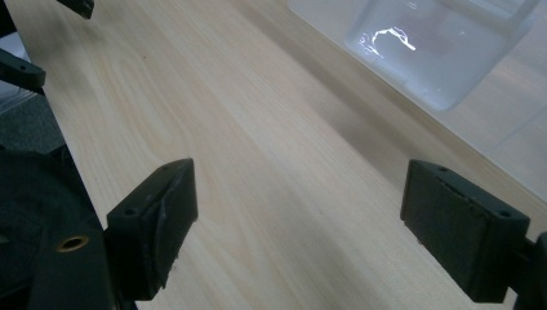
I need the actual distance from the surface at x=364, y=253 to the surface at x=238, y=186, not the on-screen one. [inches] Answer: Somewhere around 3.3 in.
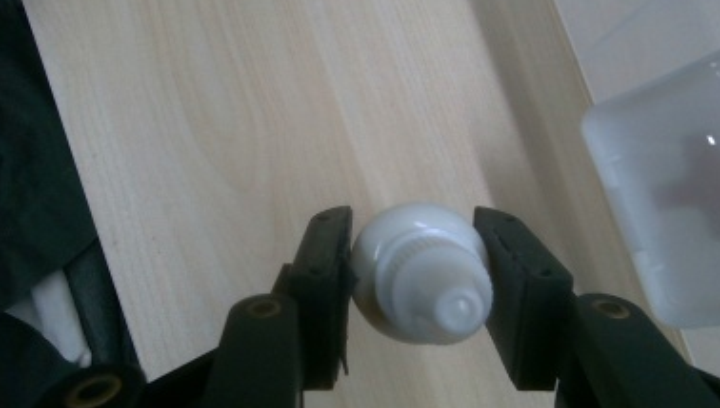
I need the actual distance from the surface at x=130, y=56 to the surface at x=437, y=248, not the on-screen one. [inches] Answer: Somewhere around 6.4 in.
